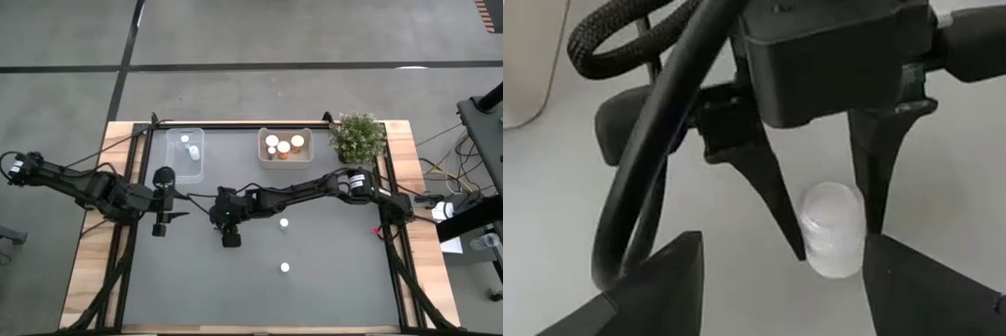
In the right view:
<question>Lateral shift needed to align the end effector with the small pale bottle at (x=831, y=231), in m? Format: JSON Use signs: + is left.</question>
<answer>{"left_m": -0.033}</answer>
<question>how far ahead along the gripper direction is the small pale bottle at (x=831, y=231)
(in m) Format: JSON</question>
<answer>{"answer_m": 0.113}</answer>
